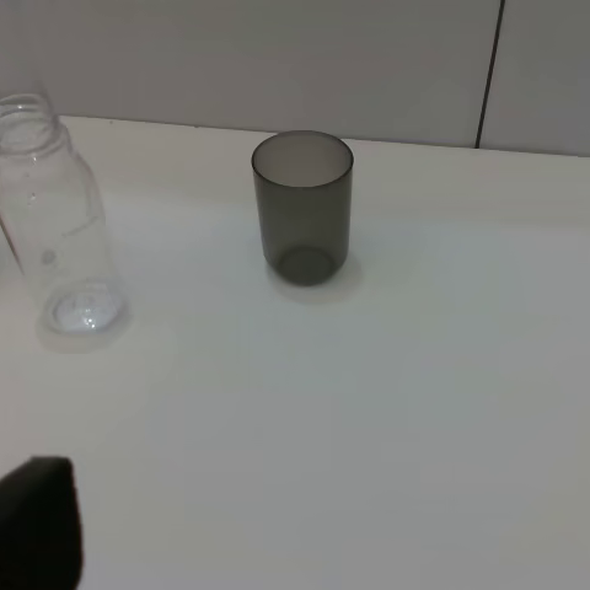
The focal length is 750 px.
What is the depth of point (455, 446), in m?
0.476
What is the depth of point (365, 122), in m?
0.755
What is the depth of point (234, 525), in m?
0.431
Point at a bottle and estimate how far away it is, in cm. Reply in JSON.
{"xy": [44, 191], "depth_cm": 44.7}
